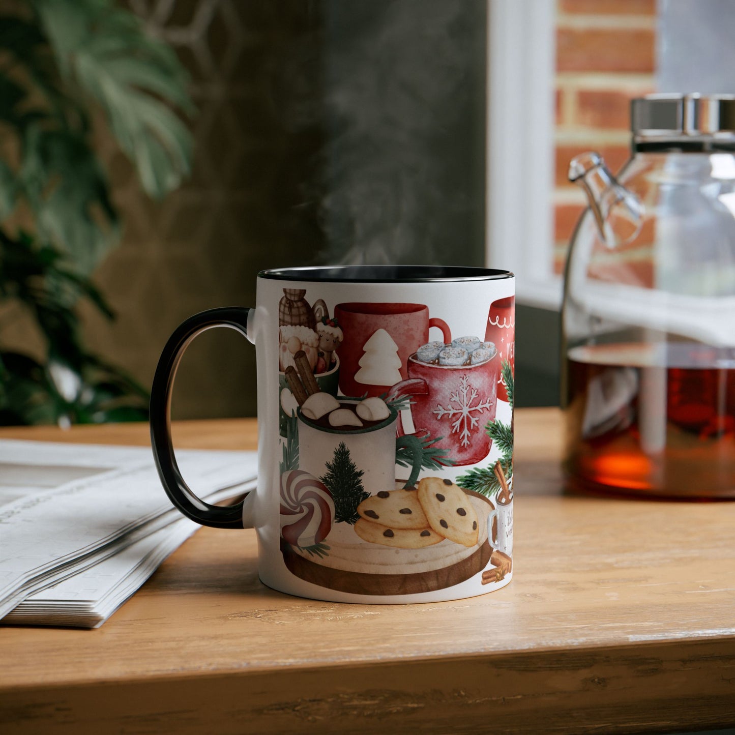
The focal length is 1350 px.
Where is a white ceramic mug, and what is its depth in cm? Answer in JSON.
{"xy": [353, 444], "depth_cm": 39.2}
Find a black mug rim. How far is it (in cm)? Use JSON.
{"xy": [384, 274], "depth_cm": 45.0}
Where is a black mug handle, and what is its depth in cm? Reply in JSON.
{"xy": [165, 419], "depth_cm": 42.5}
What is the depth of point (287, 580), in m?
0.41
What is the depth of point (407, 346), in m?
0.39
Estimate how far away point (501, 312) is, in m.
0.40
